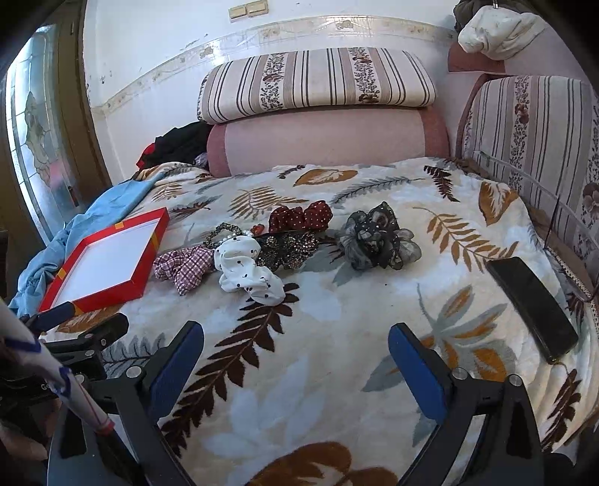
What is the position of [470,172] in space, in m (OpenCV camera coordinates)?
(0.467, -0.229, 0.454)

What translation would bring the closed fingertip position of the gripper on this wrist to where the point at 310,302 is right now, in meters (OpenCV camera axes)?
(0.014, 0.008, 0.100)

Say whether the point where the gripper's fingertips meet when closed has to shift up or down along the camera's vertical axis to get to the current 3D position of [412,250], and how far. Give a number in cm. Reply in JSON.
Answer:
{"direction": "up", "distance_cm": 4.5}

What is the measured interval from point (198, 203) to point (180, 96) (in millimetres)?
759

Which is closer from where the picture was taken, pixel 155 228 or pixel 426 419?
pixel 426 419

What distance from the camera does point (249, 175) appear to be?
624 mm

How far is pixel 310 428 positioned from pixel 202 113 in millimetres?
813

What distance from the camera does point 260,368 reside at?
174mm

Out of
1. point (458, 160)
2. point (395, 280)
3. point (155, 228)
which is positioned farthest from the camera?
point (458, 160)

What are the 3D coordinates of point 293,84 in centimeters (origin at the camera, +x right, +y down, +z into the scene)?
(-0.7, -49.8, 52.0)

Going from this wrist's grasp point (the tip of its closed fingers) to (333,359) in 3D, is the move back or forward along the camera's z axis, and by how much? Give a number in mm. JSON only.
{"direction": "forward", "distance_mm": 44}

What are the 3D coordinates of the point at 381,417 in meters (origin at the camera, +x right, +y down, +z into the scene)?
(0.062, 0.116, 0.128)

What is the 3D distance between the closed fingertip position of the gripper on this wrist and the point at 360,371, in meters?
0.080

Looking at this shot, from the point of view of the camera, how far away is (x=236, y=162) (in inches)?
26.86

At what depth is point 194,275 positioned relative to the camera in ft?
0.831

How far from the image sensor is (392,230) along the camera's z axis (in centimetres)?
25.9

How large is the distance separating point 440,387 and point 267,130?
2.378ft

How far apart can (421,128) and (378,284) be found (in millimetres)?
593

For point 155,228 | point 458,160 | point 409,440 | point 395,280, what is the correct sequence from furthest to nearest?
point 458,160 → point 155,228 → point 395,280 → point 409,440

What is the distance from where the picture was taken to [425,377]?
0.069 metres

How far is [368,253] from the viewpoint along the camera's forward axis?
23.5cm

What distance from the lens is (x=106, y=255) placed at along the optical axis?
35.3cm

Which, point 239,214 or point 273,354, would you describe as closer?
point 273,354

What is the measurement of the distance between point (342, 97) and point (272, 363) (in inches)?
25.12

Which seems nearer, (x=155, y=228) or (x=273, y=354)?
(x=273, y=354)

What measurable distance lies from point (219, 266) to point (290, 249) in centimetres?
8.3

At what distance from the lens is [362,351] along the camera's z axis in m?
0.175
